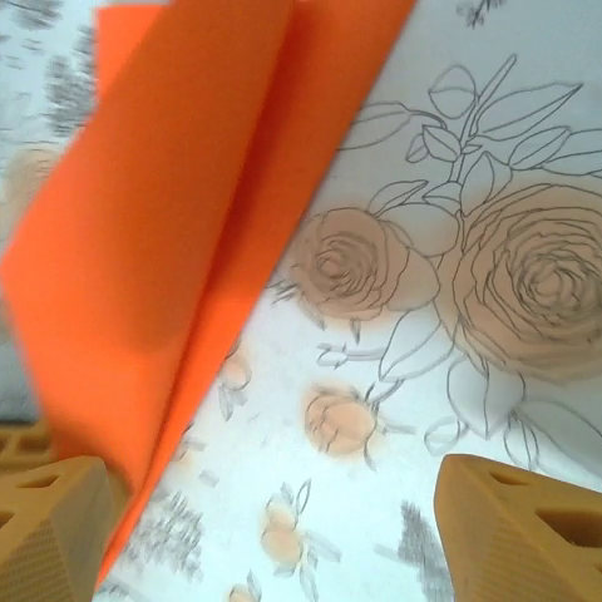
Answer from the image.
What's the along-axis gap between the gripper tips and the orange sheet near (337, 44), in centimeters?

About 4.7 cm

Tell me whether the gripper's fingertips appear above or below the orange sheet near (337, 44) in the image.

Below

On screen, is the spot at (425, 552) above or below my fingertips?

Below

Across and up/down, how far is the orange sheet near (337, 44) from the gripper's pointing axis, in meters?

Right: 0.013 m, up: 0.074 m

